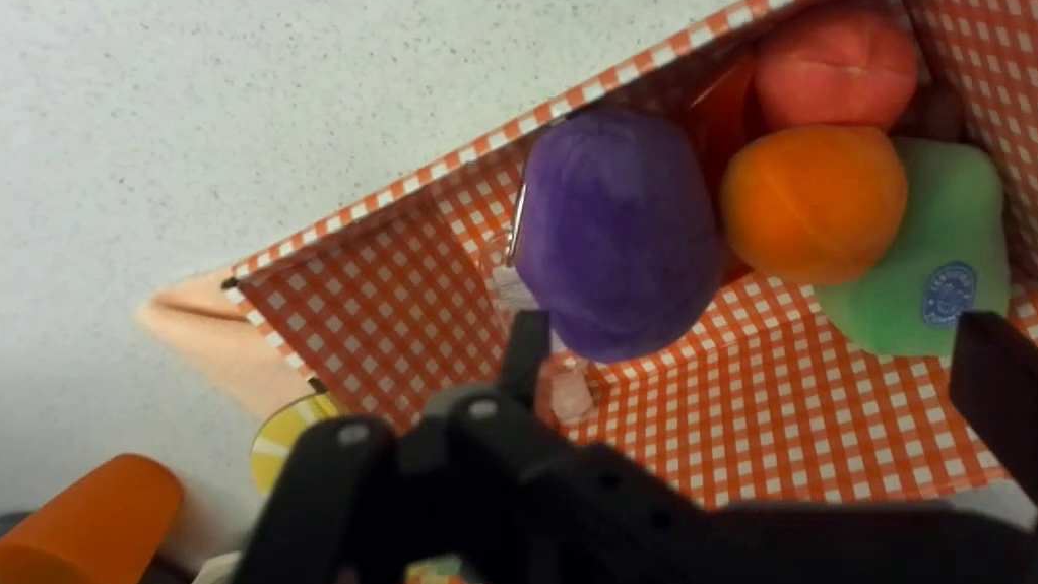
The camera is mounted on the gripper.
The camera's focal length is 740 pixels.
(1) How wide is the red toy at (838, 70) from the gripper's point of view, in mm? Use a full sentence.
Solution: Measured across, the red toy at (838, 70) comes to 35mm.
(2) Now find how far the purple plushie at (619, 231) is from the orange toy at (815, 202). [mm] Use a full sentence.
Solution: The distance of the orange toy at (815, 202) from the purple plushie at (619, 231) is about 60mm.
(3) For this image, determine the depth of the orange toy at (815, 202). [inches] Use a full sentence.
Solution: The orange toy at (815, 202) has a depth from the camera of 8.5in.
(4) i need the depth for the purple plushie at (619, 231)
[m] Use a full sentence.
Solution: Relative to the camera, the purple plushie at (619, 231) sits at a depth of 0.201m.
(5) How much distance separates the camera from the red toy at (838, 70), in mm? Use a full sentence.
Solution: The estimated depth of the red toy at (838, 70) from the camera is 225mm.
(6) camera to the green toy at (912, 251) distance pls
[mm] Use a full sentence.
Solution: Along the camera's viewing axis, the green toy at (912, 251) is 253mm out.
